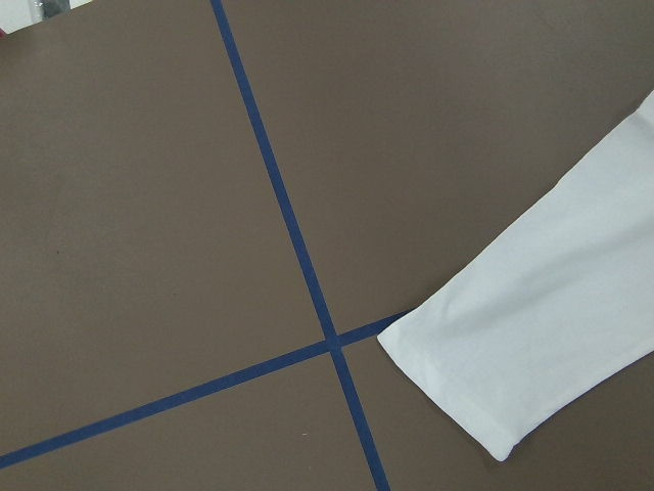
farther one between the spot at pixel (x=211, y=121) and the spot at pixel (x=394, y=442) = The spot at pixel (x=211, y=121)
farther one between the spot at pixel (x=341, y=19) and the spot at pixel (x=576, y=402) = The spot at pixel (x=341, y=19)
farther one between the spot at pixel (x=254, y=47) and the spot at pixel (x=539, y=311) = The spot at pixel (x=254, y=47)
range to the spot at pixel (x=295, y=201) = 0.421 metres
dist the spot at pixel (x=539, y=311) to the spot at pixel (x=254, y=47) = 0.348 metres
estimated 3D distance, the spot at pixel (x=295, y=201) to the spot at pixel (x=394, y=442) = 0.216 metres
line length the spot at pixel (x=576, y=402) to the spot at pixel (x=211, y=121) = 0.392 metres
